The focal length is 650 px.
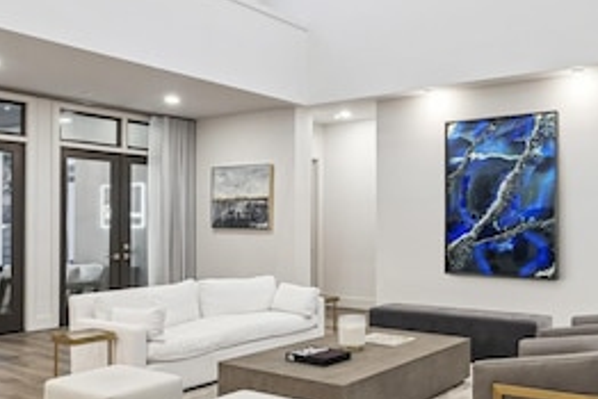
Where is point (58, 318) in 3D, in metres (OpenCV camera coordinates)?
(-2.87, 1.44, 8.65)

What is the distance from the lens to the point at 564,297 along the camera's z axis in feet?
21.3

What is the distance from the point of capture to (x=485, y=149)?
23.2ft

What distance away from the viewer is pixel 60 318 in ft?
28.5

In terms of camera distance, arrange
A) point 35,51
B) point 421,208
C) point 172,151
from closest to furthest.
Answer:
1. point 35,51
2. point 421,208
3. point 172,151

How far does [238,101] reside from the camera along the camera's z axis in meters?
8.38

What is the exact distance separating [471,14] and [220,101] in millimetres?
3346

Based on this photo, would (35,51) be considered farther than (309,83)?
No

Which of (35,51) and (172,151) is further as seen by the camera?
(172,151)

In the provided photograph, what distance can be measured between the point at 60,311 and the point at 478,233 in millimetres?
5249

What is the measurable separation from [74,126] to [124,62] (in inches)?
104

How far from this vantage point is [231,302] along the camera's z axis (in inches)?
250

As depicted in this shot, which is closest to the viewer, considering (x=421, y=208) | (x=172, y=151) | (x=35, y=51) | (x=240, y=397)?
(x=240, y=397)

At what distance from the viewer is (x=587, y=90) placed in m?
6.37

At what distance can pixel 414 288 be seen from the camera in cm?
782

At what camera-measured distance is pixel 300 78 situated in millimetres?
8428

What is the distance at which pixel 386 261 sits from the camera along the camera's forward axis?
8.10m

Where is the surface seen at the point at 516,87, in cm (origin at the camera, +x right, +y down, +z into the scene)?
(248, -127, 692)

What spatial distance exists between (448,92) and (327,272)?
3.87 meters

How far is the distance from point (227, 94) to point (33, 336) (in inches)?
140

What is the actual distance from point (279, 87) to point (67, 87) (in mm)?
2401

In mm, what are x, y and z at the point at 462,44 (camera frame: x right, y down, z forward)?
(1866, -1756, 6999)
